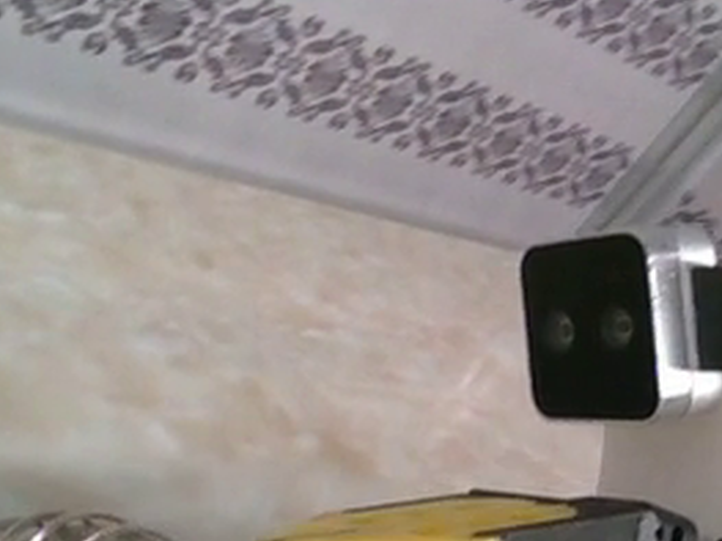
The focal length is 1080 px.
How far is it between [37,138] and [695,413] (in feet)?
1.538

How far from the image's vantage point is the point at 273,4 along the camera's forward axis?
26.43 inches

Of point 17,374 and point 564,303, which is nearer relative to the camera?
point 564,303

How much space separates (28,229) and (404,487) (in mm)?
226

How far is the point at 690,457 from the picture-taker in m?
0.229

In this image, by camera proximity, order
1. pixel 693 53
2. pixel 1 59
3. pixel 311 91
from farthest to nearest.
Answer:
pixel 693 53 > pixel 311 91 > pixel 1 59

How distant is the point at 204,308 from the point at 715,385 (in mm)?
392

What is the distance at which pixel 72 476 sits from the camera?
17.61 inches

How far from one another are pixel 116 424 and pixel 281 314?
15.6cm

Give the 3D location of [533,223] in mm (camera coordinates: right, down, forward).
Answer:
(150, -40, 928)

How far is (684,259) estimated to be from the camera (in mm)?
224

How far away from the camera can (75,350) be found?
1.661 ft

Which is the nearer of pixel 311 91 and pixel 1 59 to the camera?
pixel 1 59

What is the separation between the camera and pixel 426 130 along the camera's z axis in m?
0.799

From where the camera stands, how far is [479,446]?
2.068ft

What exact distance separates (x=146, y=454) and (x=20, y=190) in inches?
6.68

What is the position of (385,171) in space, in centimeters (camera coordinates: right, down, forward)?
(2.0, -7.2, 80.9)

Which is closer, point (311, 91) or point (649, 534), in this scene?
point (649, 534)

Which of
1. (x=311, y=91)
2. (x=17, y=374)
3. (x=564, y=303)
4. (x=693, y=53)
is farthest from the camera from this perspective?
(x=693, y=53)

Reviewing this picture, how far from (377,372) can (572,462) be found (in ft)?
0.487

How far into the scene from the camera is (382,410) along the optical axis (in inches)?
23.73

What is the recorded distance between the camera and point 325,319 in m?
0.640

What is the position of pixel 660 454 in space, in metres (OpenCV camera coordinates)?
(0.067, 0.041, 0.235)
